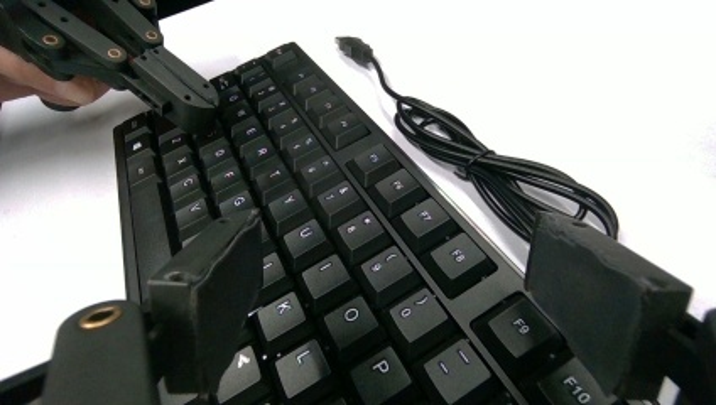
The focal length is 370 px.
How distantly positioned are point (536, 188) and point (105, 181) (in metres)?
0.234

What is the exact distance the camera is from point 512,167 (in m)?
0.154

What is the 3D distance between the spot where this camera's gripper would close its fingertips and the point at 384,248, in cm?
2.2

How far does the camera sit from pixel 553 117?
0.606 ft

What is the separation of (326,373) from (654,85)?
0.692 feet

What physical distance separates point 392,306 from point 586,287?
0.190 feet

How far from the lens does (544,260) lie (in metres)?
0.085

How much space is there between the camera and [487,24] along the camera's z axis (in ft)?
0.827

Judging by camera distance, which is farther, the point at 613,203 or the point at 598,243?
the point at 613,203

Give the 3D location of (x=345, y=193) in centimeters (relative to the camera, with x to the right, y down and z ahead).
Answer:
(-0.5, -0.4, 14.9)

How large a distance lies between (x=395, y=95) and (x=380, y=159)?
0.062 meters

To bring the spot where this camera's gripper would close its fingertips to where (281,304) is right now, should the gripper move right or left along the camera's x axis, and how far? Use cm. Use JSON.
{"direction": "left", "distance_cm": 3.5}

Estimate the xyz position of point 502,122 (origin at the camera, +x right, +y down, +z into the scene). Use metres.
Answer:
(0.075, -0.041, 0.189)

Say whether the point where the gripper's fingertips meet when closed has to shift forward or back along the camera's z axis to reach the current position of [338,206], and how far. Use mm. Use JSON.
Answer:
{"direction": "forward", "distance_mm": 32}

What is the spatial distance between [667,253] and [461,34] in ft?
0.601

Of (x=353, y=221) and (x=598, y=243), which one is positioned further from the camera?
(x=353, y=221)

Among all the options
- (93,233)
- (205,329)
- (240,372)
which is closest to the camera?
(205,329)

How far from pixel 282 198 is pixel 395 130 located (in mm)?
78

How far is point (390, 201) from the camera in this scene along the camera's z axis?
14.0 centimetres

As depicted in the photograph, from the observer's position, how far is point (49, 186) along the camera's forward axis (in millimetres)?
224

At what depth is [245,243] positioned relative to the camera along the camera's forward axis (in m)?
0.079

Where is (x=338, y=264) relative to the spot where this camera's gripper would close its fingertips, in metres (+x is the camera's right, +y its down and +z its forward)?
(-0.016, 0.015, 0.017)

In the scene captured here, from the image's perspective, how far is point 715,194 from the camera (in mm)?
142

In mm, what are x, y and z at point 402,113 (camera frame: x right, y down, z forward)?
(23, -46, 191)

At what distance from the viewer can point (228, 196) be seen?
163mm

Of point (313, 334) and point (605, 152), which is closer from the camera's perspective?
point (313, 334)

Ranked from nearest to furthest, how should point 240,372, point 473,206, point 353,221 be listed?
point 240,372
point 353,221
point 473,206
